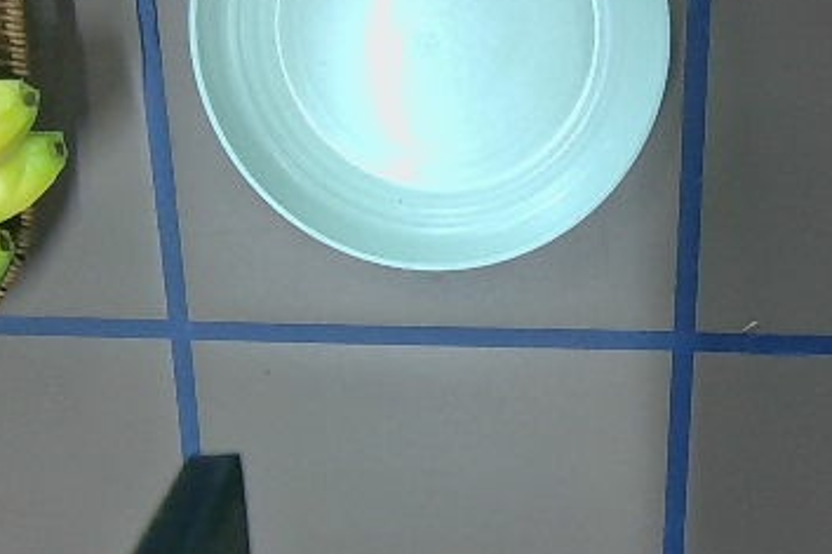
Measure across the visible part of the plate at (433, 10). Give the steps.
Actual size: about 19.8 cm
Edges: (191, 28), (668, 28)
Size in pixels = 668 - 191 = 477 px
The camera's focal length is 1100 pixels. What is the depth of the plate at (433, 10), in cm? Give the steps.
Distance = focal length * actual size / size in pixels = 1100 * 19.8 / 477 = 45.7 cm
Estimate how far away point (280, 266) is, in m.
0.513
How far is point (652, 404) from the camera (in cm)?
51.7
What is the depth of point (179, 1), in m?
0.480
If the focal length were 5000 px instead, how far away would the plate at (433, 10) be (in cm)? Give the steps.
Distance = focal length * actual size / size in pixels = 5000 * 19.8 / 477 = 207.5 cm
